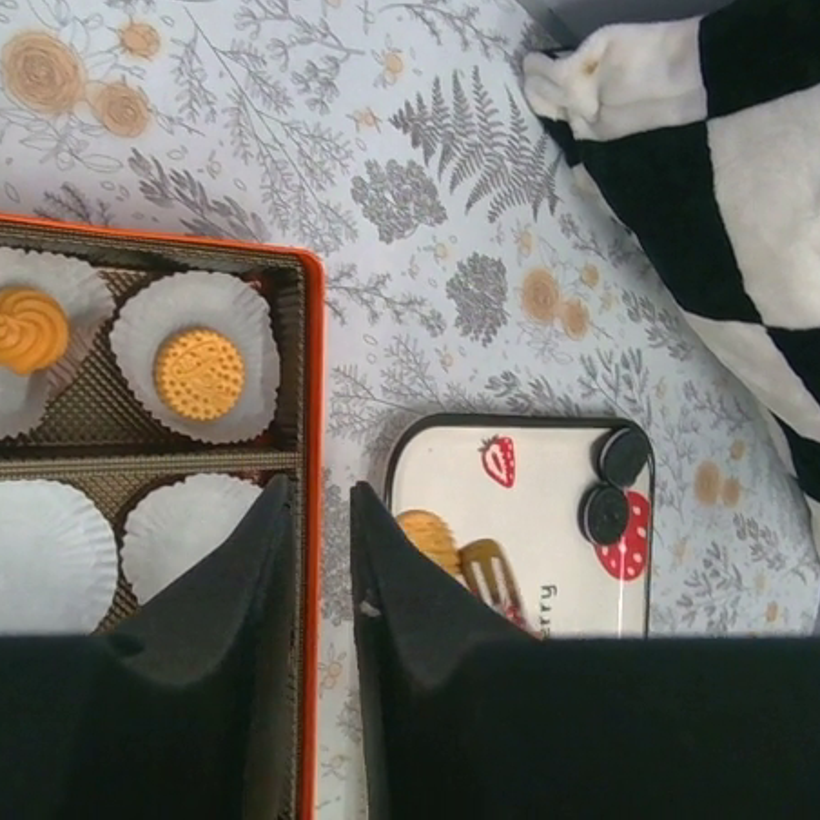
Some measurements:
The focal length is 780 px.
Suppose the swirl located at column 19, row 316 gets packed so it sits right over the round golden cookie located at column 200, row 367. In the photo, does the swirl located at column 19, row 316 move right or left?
right
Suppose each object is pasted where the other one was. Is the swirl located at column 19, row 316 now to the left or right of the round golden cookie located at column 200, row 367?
right
